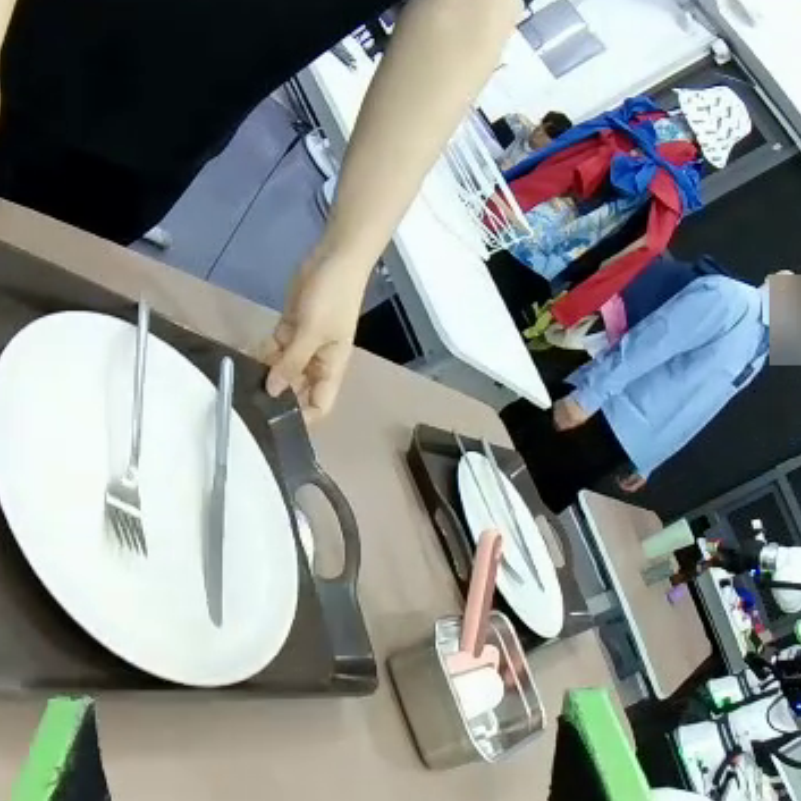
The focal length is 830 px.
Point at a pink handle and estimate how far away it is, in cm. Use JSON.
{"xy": [488, 582], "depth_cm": 69.7}
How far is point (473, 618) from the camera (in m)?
0.693
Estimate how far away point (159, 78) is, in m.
0.618
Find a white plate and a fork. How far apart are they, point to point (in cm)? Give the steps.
White plate: pixel (60, 393), depth ≈ 48.4 cm
Fork: pixel (121, 498), depth ≈ 49.7 cm
Gap in the image plane ≈ 7.3 cm
Depth gap = 49.7 - 48.4 = 1.3 cm
Straight-line distance = √(gap in the image plane² + depth gap²) = √(7.3² + 1.3²) = 7.4 cm
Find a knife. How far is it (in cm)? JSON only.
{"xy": [225, 366], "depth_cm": 63.6}
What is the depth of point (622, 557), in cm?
222.3
